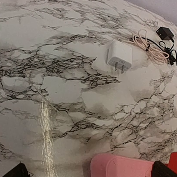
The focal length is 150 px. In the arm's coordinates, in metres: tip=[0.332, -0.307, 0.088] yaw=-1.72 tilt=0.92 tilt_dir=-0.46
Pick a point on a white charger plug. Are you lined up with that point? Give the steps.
White charger plug: pixel (119, 56)
Going straight down, the gripper lands at: (64, 167)
Error right in the picture ≈ 0.078 m
Error up in the picture ≈ 0.165 m
Picture right, in the arm's axes = (cos(yaw), sin(yaw)) = (cos(-1.72), sin(-1.72)) = (-0.149, -0.989)
Picture up, in the arm's axes = (-sin(yaw), cos(yaw)) = (0.989, -0.149)
Move = error right × picture right + error up × picture up = 0.078 × (-0.149, -0.989) + 0.165 × (0.989, -0.149) = (0.152, -0.102) m
Goal = tip + move = (0.332, -0.307) + (0.152, -0.102) = (0.484, -0.409) m
Length of the move = √(0.152² + (-0.102)²) = 0.183 m
Lined up (within 0.02 m)? 0.183 ≥ 0.02, so no
